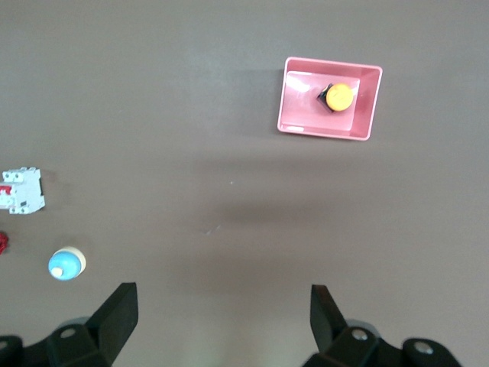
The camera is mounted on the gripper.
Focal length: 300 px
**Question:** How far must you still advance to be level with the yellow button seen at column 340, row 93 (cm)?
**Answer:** About 29 centimeters along the axis.

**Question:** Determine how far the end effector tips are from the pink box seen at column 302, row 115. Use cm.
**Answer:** 41 centimeters from the fingertips.

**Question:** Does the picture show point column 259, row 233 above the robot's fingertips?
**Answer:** Yes.

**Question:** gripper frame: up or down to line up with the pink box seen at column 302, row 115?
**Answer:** It's up in the gripper's frame.

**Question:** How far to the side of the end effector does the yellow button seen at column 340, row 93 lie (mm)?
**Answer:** My estimate is 151 millimeters to the right.

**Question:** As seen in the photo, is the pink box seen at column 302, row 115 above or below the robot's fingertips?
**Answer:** The pink box seen at column 302, row 115 appears above the robot's fingertips in the photo.

